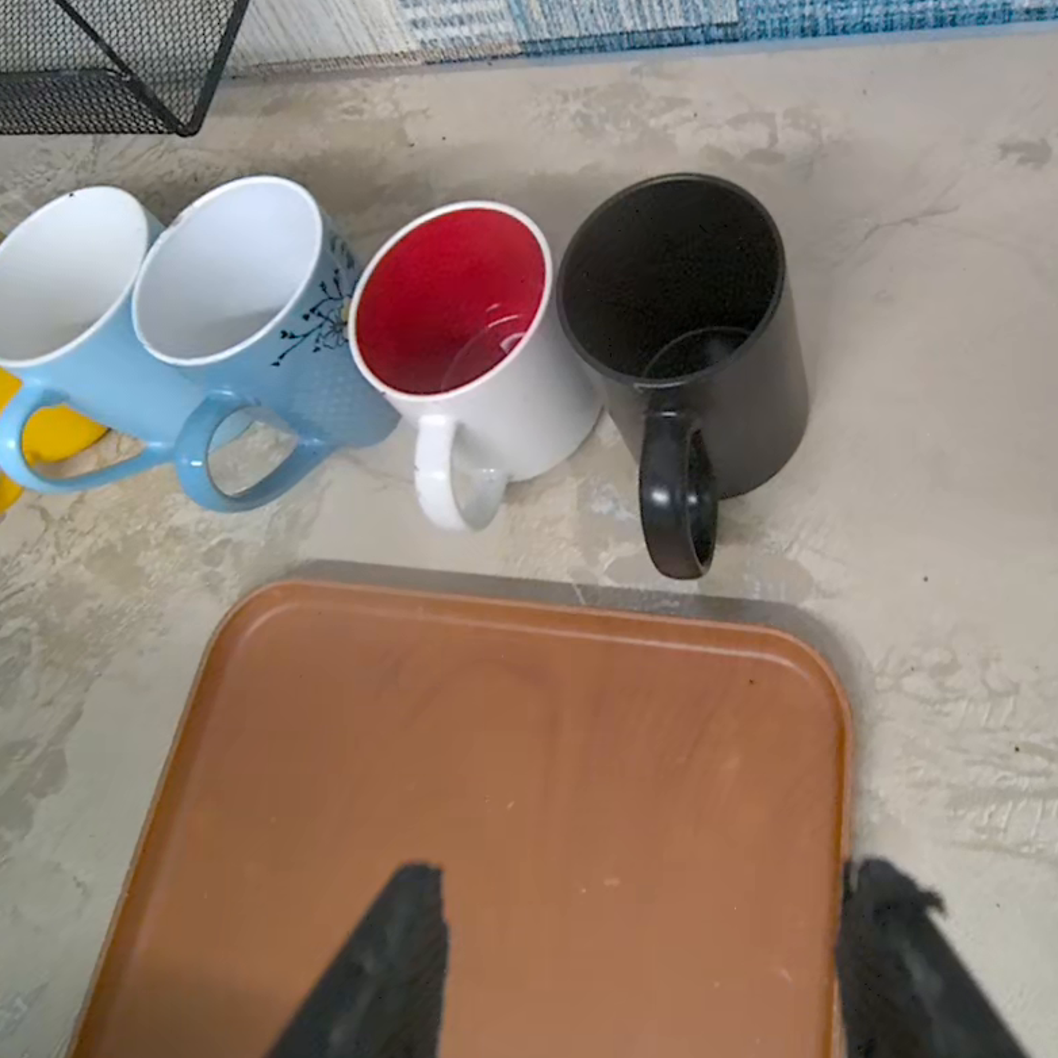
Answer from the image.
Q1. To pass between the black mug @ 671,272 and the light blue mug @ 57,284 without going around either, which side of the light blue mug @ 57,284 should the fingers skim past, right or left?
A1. right

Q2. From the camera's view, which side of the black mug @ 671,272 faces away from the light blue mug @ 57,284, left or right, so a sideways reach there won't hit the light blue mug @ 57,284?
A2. right

